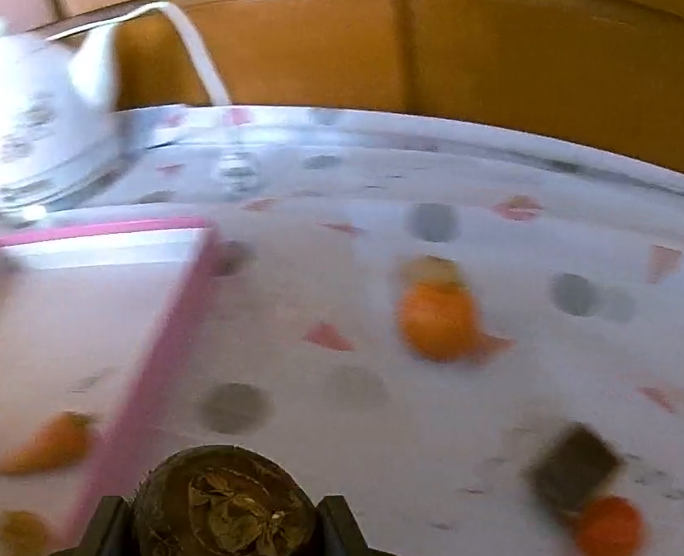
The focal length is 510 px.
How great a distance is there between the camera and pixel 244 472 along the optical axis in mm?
105

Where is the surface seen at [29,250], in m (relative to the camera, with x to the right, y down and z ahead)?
(-0.221, -0.027, 0.317)

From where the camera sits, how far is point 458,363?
24.7cm

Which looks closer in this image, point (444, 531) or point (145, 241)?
point (444, 531)

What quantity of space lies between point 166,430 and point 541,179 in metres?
0.340

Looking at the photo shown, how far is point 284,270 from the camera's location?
300mm

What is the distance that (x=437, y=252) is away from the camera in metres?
0.318

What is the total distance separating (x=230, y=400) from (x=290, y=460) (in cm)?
4.4

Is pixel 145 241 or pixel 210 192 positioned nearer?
pixel 145 241

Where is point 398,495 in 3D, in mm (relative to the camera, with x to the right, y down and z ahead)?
(25, 84, 188)

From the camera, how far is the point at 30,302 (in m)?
0.290

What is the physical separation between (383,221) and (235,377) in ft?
0.494

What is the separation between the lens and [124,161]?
0.469 m

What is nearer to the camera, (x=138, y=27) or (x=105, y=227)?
(x=105, y=227)

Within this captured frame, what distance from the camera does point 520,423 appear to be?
8.57 inches

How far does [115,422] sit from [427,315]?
0.476ft

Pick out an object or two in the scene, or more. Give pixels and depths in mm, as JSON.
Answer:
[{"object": "dark brown ball", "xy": [225, 545], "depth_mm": 91}]

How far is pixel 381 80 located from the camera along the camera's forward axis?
1.473 ft
